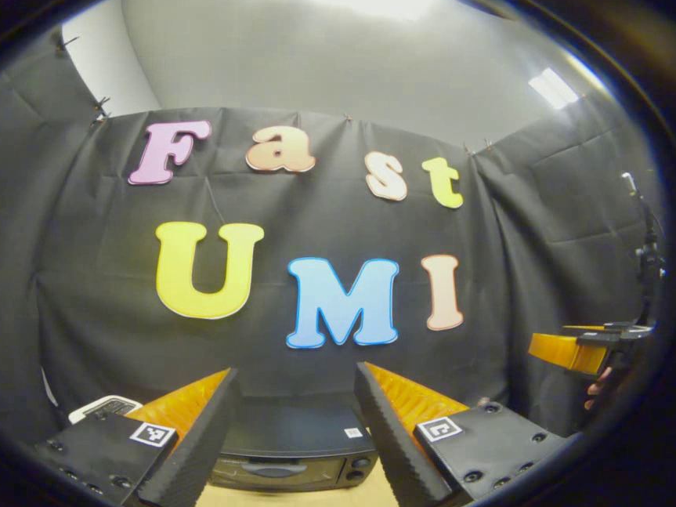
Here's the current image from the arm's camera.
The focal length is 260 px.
### Looking at this photo, is point (384,416) or point (121,208) farther from where the picture was taken?
a. point (384,416)
b. point (121,208)
b

### I need to know: is point (417,295) over 2 m from the camera?
a. Yes
b. No
b

### In the actual world, point (121,208) is how far from point (196,159)?
a. 0.150 m
b. 0.224 m
c. 0.333 m
d. 0.494 m
c

### I want to know how far point (362,257) is from point (384,416).
a. 0.758 m
b. 0.494 m
a

